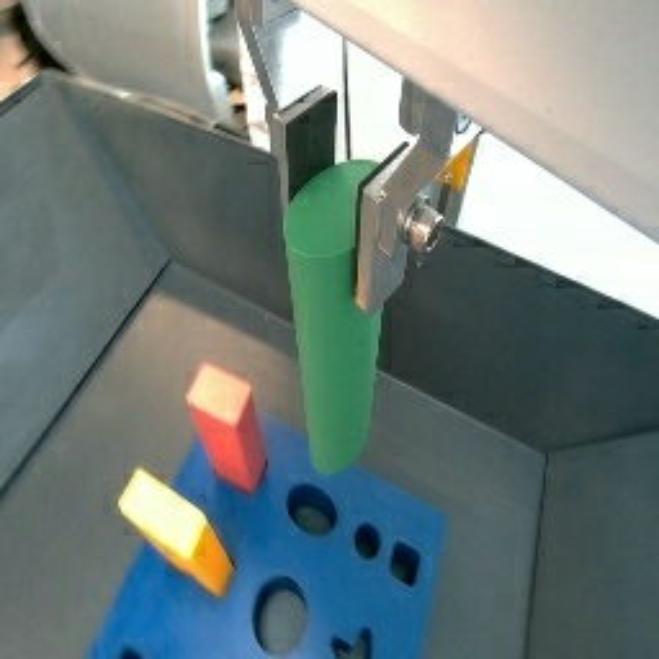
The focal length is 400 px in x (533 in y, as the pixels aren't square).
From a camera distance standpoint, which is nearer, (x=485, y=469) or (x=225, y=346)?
(x=485, y=469)

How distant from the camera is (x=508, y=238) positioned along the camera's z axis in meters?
0.439

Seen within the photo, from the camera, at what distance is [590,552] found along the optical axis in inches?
13.63

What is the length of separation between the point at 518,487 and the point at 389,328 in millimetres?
181

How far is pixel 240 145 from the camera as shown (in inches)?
16.12

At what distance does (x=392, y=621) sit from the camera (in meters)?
0.311

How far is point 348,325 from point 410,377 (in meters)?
0.311

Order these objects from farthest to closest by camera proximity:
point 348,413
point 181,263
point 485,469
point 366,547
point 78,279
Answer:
point 181,263 → point 78,279 → point 485,469 → point 366,547 → point 348,413

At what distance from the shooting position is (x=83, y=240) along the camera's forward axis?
18.47 inches

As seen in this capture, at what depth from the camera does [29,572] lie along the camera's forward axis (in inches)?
14.44

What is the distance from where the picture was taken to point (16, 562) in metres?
0.371

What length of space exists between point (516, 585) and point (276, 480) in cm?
23.4

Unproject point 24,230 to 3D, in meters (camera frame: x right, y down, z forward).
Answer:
(-0.323, -0.081, 0.432)

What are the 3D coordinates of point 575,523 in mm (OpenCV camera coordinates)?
(234, 135, 367)

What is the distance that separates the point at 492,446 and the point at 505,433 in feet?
0.065

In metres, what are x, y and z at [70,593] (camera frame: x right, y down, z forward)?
(-0.227, 0.179, 0.360)

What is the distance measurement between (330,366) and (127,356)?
1.227 ft

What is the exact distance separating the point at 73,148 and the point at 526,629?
61.0cm

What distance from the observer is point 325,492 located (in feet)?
1.167

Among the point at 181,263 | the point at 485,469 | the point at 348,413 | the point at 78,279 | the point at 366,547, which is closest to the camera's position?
the point at 348,413

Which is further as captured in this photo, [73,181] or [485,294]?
[73,181]

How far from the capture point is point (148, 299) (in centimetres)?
51.0

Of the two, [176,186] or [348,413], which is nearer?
[348,413]
